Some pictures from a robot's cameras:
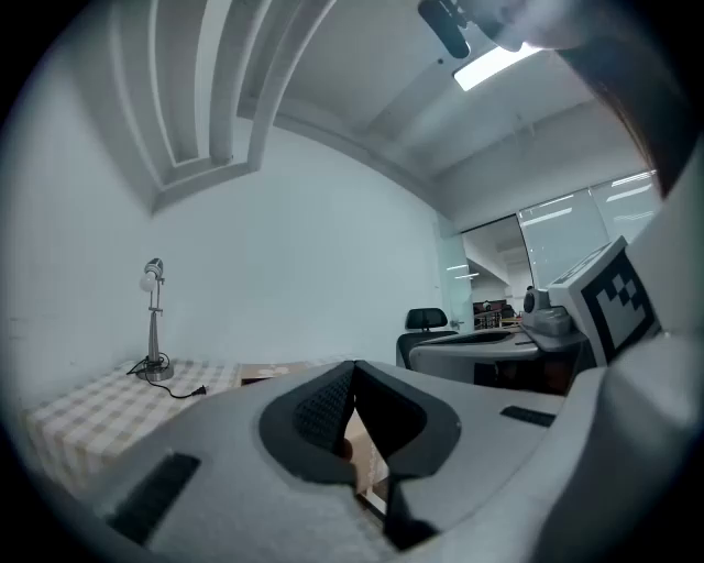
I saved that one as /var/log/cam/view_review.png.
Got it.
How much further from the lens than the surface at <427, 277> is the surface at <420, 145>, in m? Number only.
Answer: 0.39
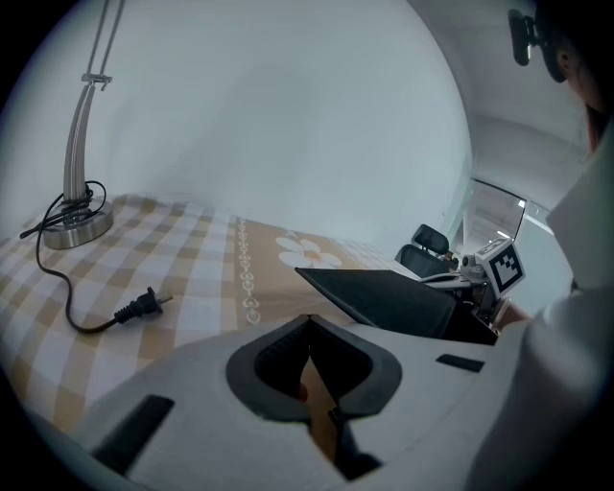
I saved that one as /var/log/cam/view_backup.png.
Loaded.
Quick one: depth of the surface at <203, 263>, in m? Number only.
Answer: 0.19
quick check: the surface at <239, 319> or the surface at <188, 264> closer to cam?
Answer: surface at <239, 319>
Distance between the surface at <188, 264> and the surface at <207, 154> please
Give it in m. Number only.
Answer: 0.29
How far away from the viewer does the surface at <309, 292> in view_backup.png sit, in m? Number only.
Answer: 0.22
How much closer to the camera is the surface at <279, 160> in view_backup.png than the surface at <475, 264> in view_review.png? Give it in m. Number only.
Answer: 3.13
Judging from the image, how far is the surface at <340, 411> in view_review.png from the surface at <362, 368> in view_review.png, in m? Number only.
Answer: 0.03
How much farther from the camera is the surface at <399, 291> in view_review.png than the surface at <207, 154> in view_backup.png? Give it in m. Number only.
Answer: 1.08
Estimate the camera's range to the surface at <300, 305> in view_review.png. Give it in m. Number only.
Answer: 0.89
